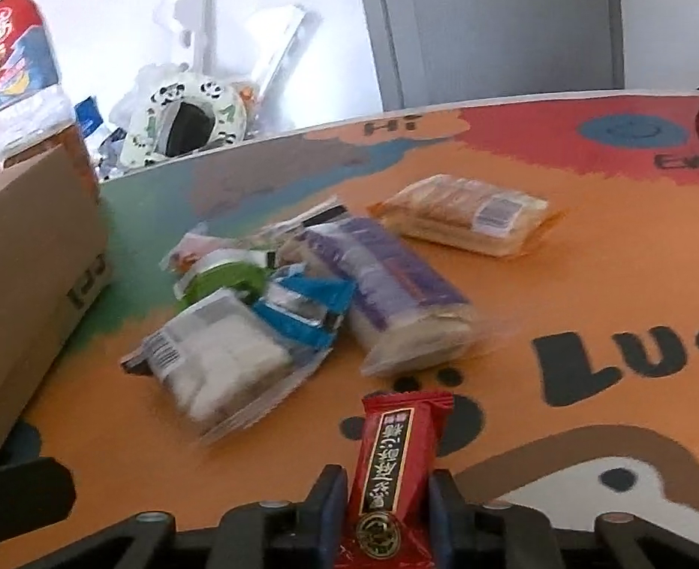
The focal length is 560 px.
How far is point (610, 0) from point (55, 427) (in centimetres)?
204.4

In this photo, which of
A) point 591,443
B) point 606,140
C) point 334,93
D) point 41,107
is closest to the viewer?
point 591,443

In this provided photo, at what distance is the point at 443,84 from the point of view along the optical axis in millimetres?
1896

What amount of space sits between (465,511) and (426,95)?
1.982 metres

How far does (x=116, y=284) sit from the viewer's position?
368 mm

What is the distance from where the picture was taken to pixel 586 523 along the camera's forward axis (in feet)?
0.504

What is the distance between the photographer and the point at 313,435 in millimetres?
214

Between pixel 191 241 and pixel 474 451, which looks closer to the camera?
pixel 474 451

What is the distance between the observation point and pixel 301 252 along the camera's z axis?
29.7 cm

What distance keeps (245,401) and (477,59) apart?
74.39 inches

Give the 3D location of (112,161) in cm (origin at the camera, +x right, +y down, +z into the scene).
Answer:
(-80.4, -43.2, 176.5)

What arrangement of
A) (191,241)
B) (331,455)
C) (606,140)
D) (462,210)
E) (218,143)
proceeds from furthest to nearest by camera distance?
(218,143) > (606,140) > (191,241) > (462,210) > (331,455)

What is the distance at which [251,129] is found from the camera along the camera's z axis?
177.4 cm

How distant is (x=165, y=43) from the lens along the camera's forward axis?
1850 millimetres

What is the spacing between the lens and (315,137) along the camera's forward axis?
1.784ft

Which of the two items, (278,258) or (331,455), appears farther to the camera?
(278,258)

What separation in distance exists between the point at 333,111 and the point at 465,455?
1908 millimetres

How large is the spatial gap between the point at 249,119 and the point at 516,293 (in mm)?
1612

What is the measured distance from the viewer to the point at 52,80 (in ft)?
1.538

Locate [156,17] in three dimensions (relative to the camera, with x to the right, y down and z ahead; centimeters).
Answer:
(-69.0, -95.9, 175.7)

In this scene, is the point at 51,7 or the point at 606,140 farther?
the point at 51,7

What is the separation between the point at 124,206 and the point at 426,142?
290 mm

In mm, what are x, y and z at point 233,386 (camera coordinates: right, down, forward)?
(-46, 40, 217)
